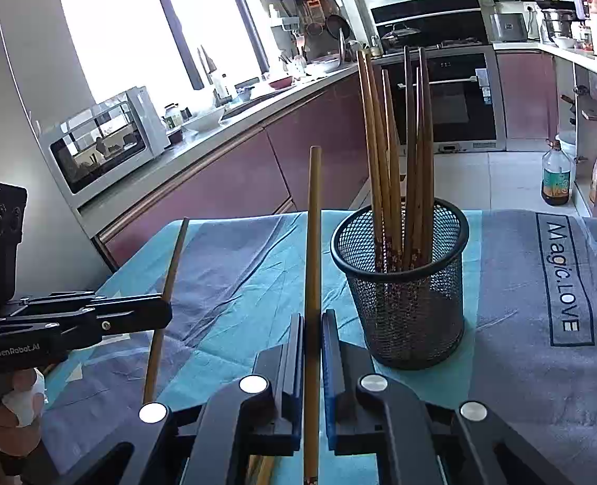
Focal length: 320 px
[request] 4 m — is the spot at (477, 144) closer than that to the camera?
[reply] yes
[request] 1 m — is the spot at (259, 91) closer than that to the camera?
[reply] no
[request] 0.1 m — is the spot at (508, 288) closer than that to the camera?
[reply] no
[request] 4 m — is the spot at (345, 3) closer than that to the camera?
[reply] yes
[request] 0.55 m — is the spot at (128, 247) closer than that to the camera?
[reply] no
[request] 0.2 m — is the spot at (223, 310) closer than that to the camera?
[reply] no
